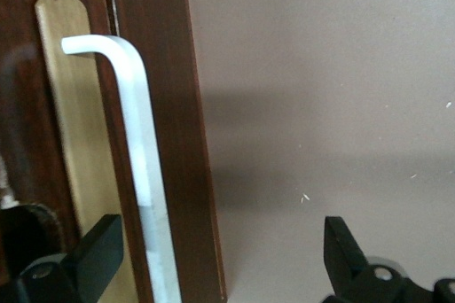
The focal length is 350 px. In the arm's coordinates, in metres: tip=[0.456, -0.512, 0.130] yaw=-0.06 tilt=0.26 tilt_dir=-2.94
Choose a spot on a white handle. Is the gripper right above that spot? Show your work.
White handle: pixel (122, 55)
Going straight down, the gripper lands at: (273, 152)
Error right in the picture ≈ -0.034 m
Error up in the picture ≈ 0.087 m
Picture right, in the arm's axes = (cos(yaw), sin(yaw)) = (cos(-0.06), sin(-0.06)) = (0.998, -0.060)
Picture up, in the arm's axes = (-sin(yaw), cos(yaw)) = (0.060, 0.998)
Move = error right × picture right + error up × picture up = -0.034 × (0.998, -0.060) + 0.087 × (0.060, 0.998) = (-0.029, 0.089) m
New position = tip + move = (0.456, -0.512) + (-0.029, 0.089) = (0.427, -0.423) m
Distance to move = √((-0.029)² + 0.089²) = 0.094 m
Lined up (within 0.02 m)? 0.094 ≥ 0.02, so no
